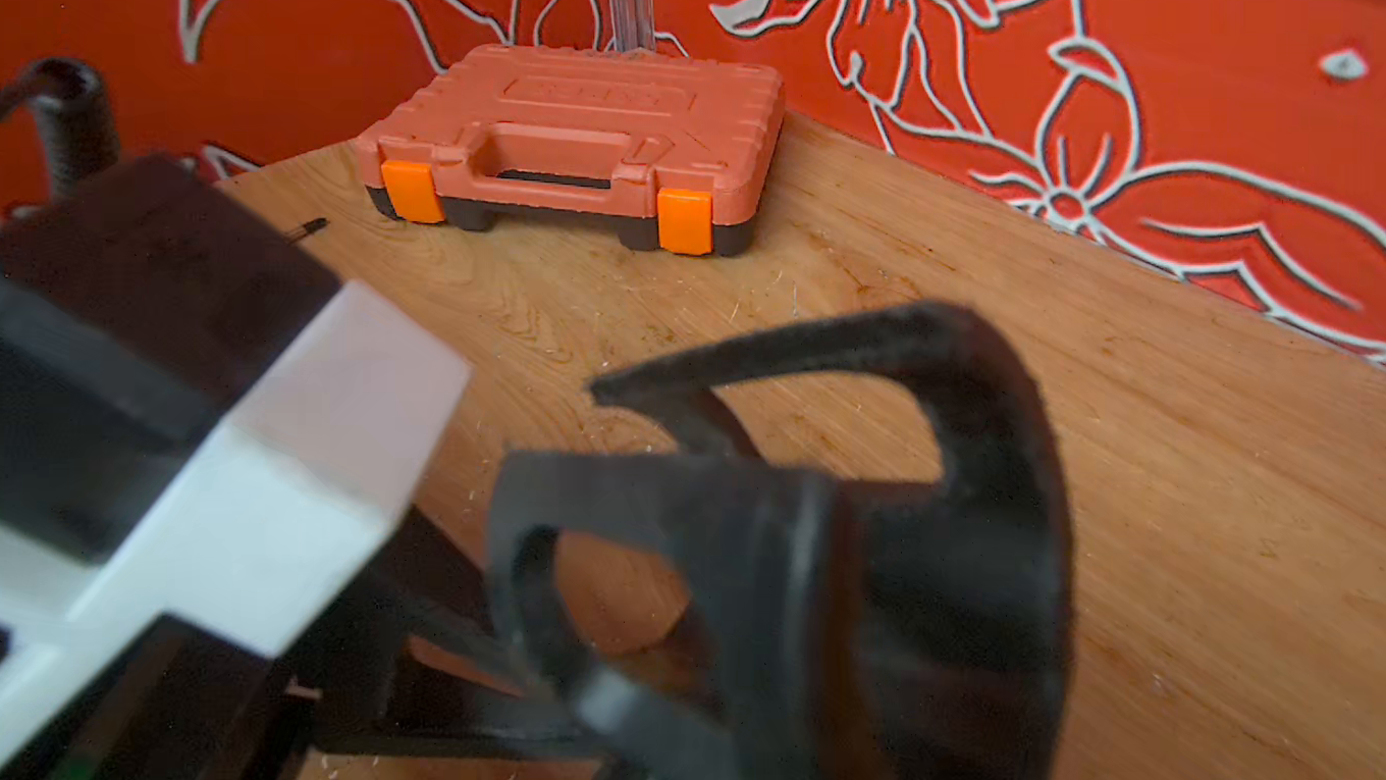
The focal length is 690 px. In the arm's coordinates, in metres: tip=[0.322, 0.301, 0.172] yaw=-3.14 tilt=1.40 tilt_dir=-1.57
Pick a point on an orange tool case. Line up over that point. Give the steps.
Orange tool case: pixel (640, 138)
Spot straight below the gripper: (770, 695)
Error right in the picture ≈ -0.086 m
Error up in the picture ≈ 0.387 m
Picture right, in the arm's axes = (cos(yaw), sin(yaw)) = (cos(-3.14), sin(-3.14)) = (-1.000, -0.002)
Picture up, in the arm's axes = (-sin(yaw), cos(yaw)) = (0.002, -1.000)
Move = error right × picture right + error up × picture up = -0.086 × (-1.000, -0.002) + 0.387 × (0.002, -1.000) = (0.087, -0.387) m
New position = tip + move = (0.322, 0.301) + (0.087, -0.387) = (0.409, -0.086) m
Distance to move = √(0.087² + (-0.387)²) = 0.397 m
Already lined up (within 0.02 m)? 0.397 ≥ 0.02, so no
